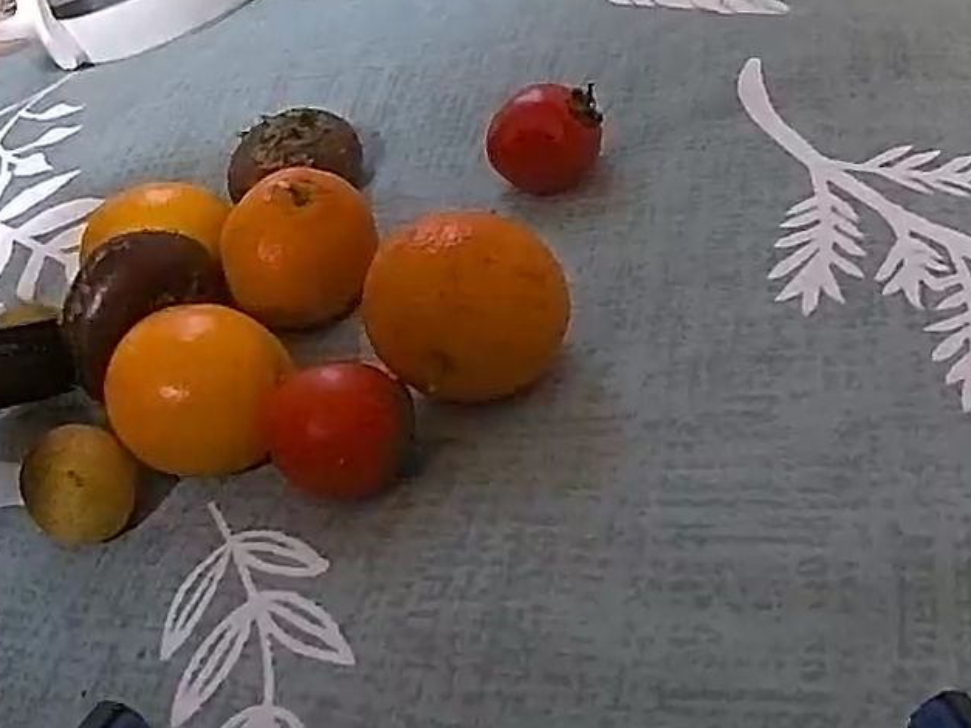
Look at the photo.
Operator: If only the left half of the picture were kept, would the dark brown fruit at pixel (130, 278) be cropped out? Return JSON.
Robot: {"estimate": "no"}
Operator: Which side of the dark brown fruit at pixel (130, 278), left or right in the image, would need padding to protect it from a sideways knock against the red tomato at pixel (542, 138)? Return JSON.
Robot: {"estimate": "right"}
